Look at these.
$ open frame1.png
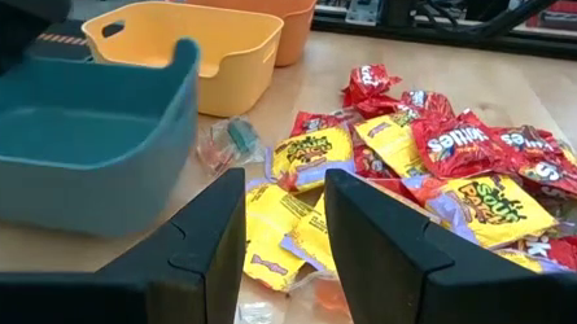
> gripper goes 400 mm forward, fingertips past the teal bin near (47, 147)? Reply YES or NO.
YES
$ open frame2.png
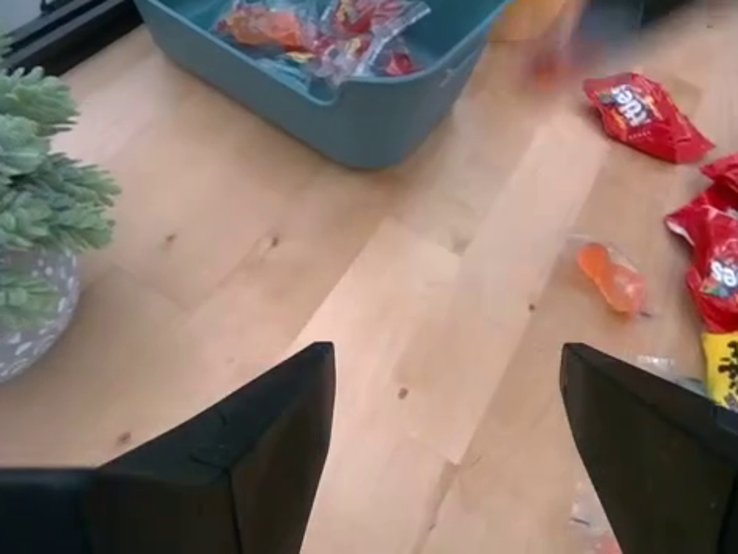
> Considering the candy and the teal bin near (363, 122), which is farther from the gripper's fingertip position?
The candy
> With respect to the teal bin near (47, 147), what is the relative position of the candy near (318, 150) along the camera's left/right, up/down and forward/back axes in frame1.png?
230 mm right, 2 mm down and 15 mm back
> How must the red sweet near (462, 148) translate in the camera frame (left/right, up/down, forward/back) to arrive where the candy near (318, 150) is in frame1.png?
104 mm left, 4 mm down and 30 mm forward
